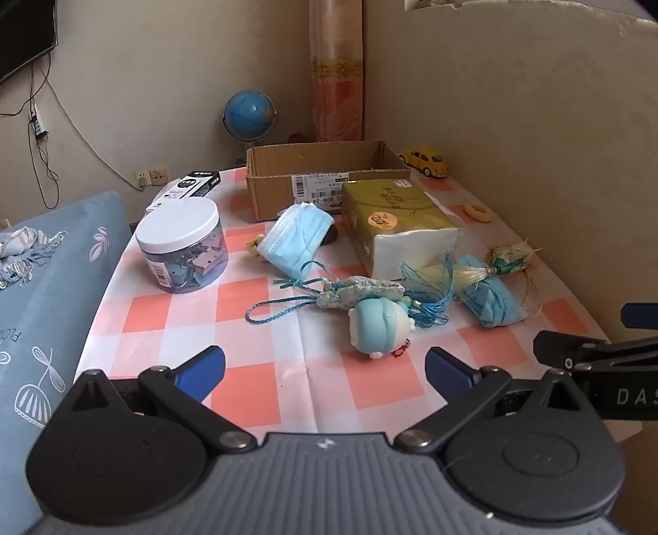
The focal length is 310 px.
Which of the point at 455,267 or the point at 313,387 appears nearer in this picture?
the point at 313,387

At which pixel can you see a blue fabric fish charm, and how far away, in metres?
(362, 292), 0.255 metres

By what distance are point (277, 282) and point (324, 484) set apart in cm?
28.2

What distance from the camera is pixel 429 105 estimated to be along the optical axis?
56.7 centimetres

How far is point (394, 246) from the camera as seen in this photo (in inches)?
11.47

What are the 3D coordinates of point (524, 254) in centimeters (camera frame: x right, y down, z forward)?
(20.6, -2.2, 27.1)

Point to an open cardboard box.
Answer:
[321,168]

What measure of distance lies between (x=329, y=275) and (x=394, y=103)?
634 millimetres

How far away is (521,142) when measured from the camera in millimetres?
353

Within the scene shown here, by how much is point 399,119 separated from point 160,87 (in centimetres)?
103.1

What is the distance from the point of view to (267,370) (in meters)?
0.240

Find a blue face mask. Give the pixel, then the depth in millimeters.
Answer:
[298,239], 317 millimeters

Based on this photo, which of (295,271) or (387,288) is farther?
(295,271)

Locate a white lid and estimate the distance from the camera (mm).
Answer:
(183, 245), 284 mm

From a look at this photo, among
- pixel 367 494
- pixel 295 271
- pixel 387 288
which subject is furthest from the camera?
pixel 295 271

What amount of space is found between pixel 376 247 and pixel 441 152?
16.17 inches

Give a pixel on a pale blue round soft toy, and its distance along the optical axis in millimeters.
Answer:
[378,327], 225 millimeters

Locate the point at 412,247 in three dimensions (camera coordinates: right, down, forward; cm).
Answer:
(8.6, -2.9, 29.6)

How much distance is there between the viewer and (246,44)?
0.983m

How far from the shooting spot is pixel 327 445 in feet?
0.192

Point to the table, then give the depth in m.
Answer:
(383, 387), 0.225 m

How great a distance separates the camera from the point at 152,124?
42.97 inches

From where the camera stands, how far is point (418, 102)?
0.604 m
